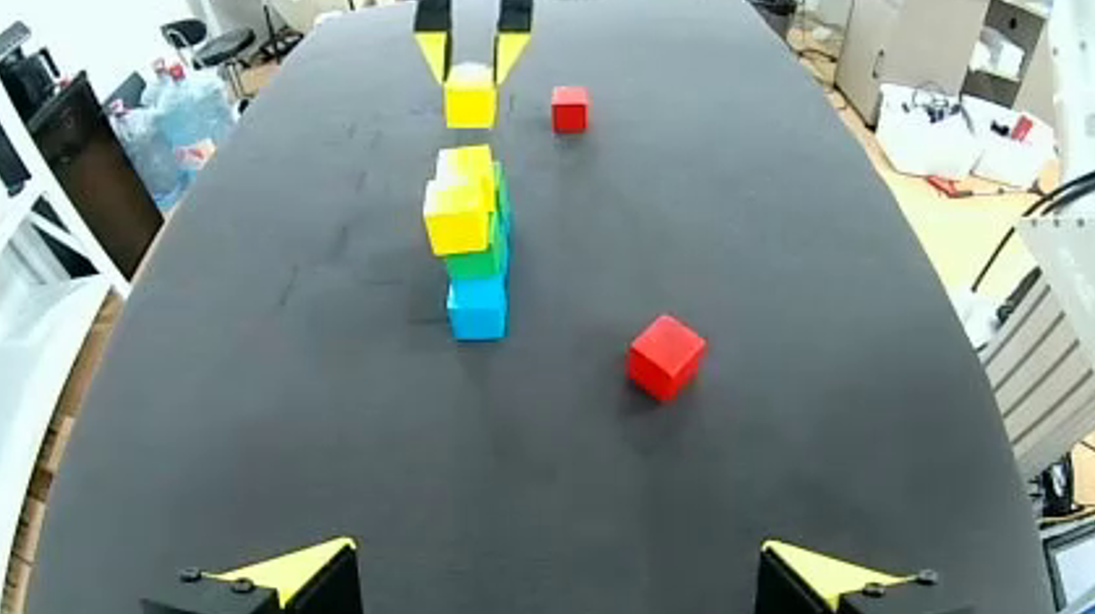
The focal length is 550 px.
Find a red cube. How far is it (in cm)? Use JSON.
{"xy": [667, 351], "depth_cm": 29.3}
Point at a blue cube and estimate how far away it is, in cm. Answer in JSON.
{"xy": [474, 299], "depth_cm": 31.8}
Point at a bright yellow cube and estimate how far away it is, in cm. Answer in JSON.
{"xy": [463, 165], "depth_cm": 30.0}
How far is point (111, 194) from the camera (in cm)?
137.2
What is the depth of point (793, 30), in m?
2.290
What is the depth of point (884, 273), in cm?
35.7
